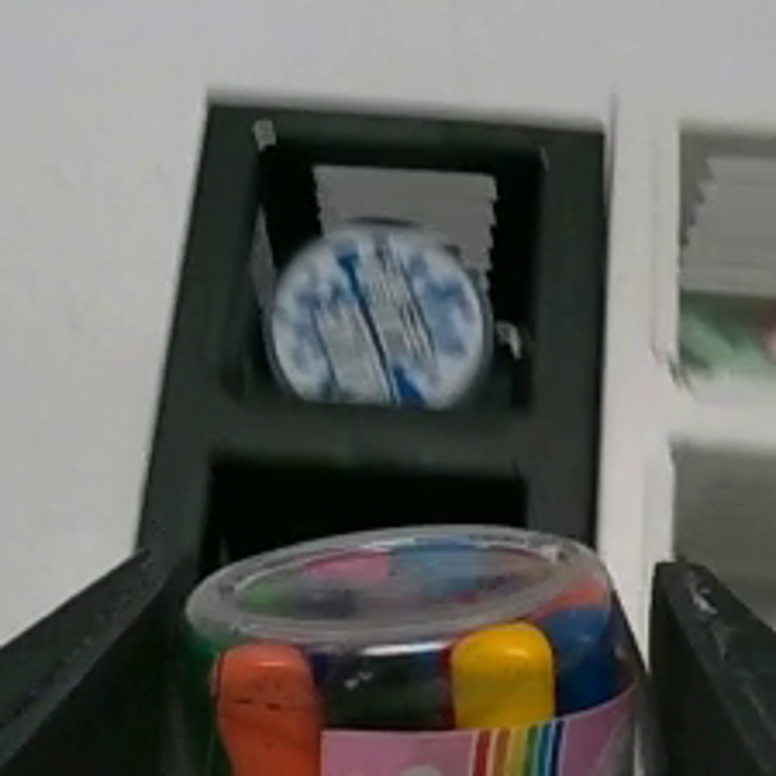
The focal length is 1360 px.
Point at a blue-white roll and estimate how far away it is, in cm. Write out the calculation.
Position in the image: (377, 319)
Opposite edges: (270, 315), (491, 315)
Span in pixels = 491 - 270 = 221 px
True span ~ 6.1 cm
Distance = focal length * true span / span in pixels = 1360 * 6.1 / 221 = 37.5 cm
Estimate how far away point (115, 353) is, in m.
0.476
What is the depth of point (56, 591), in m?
0.443
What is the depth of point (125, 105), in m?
0.516
